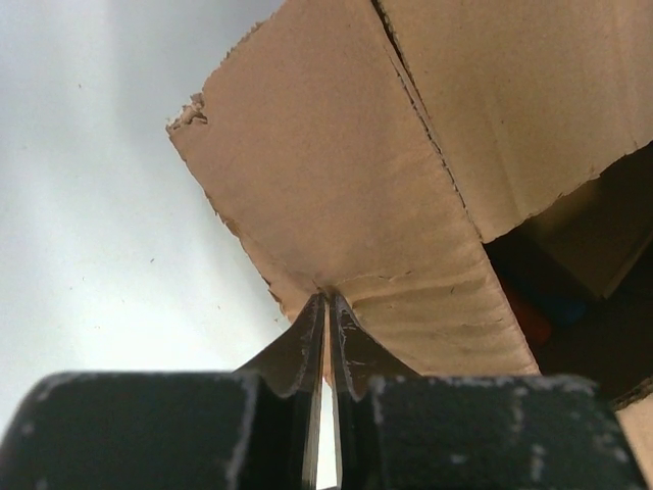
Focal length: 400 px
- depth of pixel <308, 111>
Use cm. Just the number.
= 11
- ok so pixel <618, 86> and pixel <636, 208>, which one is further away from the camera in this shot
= pixel <636, 208>
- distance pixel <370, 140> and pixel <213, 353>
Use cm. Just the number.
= 22
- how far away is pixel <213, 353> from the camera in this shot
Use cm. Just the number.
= 28
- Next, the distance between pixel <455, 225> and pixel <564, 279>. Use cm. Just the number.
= 18
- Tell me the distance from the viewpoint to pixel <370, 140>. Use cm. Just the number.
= 11
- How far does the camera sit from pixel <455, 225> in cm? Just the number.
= 12
